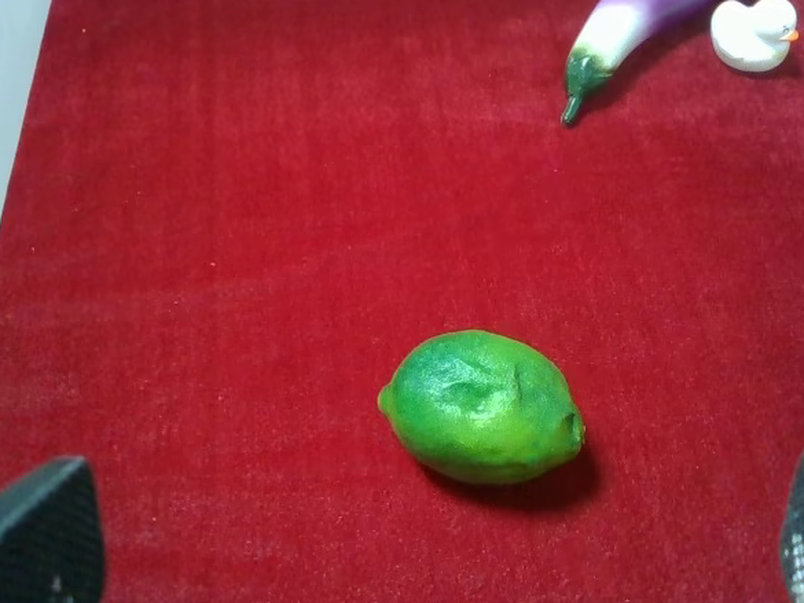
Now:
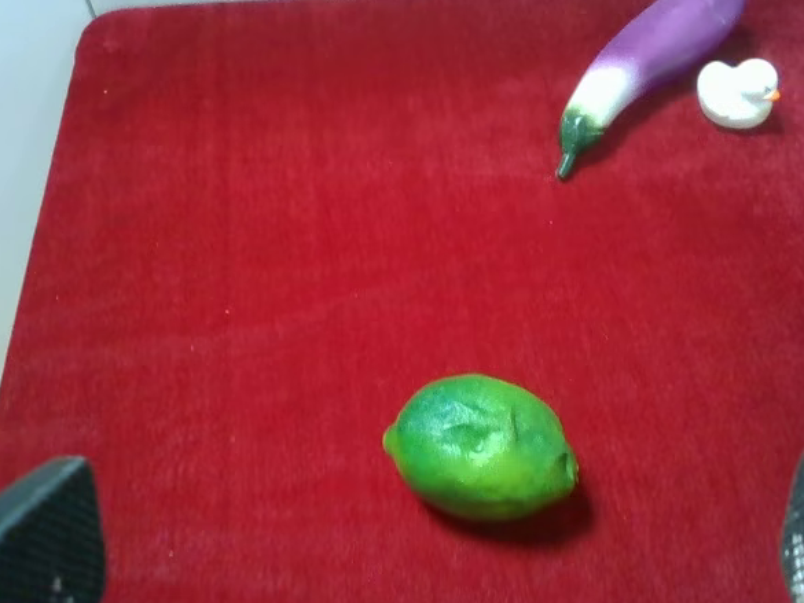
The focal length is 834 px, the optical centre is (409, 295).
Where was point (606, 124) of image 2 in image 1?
[615, 65]
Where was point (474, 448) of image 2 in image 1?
[475, 408]
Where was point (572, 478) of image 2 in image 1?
[578, 440]
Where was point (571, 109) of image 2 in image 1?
[577, 49]
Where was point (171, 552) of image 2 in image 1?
[154, 517]
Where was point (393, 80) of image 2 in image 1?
[389, 19]
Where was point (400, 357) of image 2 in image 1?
[396, 313]
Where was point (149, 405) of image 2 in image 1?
[130, 363]
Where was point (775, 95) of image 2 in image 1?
[793, 35]
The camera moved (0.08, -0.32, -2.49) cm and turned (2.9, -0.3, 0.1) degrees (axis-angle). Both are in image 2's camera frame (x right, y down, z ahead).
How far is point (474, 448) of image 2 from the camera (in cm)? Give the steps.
Same point in image 1: (475, 408)
Lens distortion: small
Corrected for the turn = (475, 408) rotated by (-2.9, 0.3, -0.1) degrees = (480, 451)
Parallax in x = 480 − 474 = 6 px, too small to triangulate
Depth ≈ 35.5 cm
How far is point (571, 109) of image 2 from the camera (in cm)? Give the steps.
Same point in image 1: (577, 49)
Lens distortion: small
Corrected for the turn = (577, 49) rotated by (-2.9, 0.3, -0.1) degrees = (579, 94)
Parallax in y = 94 − 109 = -15 px
Pixels from centre = 94 − 295 = -201 px
Depth = (focal length × move down − pixels from centre × move ahead) / parallax = (834 × (-0.32) − (-201) × (-2.49)) / (-15) = (-266.88 − 500.49) / (-15) = -767.37 / (-15) = 51.2 cm
